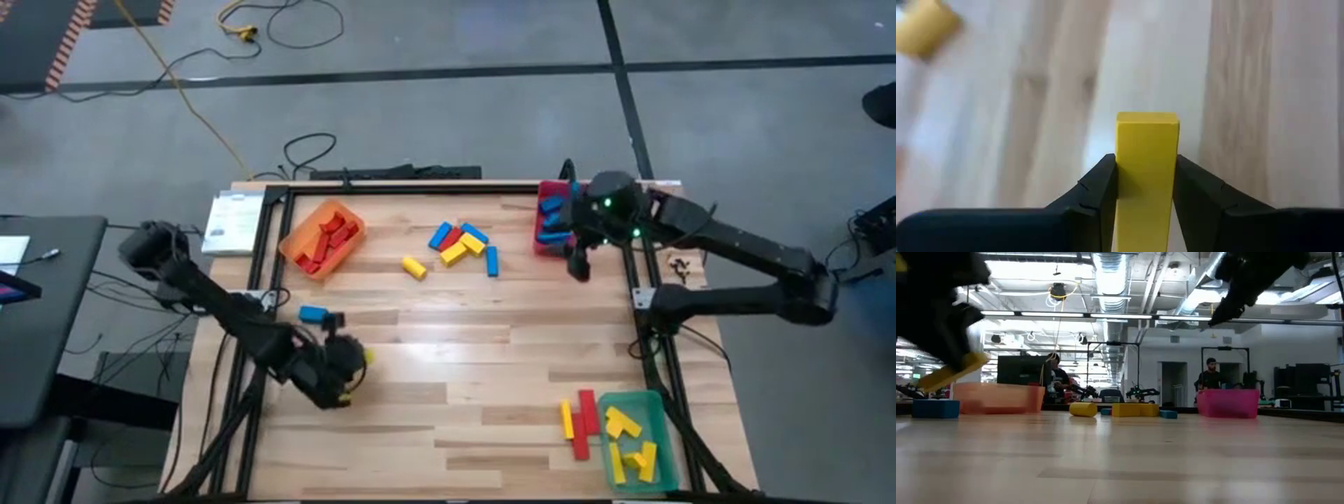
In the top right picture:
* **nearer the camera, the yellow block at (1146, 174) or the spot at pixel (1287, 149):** yellow block at (1146, 174)
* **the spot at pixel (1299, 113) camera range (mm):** 160
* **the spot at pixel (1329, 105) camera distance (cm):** 15.8
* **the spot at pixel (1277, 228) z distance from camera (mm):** 40
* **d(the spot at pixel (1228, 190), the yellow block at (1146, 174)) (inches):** 1.3
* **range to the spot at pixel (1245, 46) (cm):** 17.6
